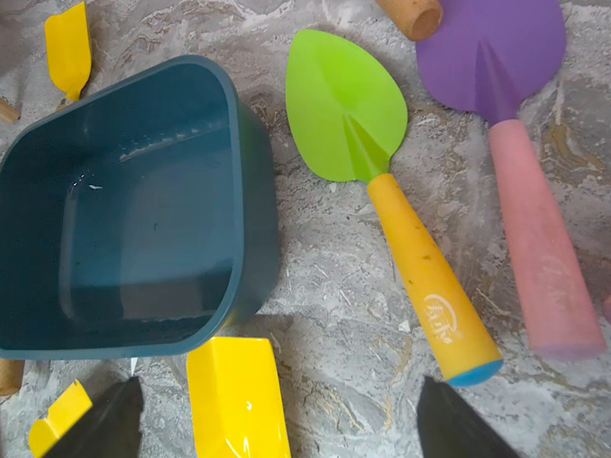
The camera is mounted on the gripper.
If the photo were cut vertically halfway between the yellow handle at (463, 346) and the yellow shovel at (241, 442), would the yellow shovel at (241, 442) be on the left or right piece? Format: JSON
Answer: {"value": "left"}
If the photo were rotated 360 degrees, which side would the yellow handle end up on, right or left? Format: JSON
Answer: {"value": "right"}
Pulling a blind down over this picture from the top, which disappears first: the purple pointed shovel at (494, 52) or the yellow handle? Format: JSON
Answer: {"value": "the purple pointed shovel"}
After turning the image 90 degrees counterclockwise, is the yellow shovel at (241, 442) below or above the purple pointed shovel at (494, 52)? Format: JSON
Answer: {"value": "below"}
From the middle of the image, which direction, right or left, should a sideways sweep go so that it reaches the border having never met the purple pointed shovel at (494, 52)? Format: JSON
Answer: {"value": "left"}
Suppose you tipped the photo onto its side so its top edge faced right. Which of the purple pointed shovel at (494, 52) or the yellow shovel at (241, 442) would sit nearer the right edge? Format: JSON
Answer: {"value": "the purple pointed shovel"}
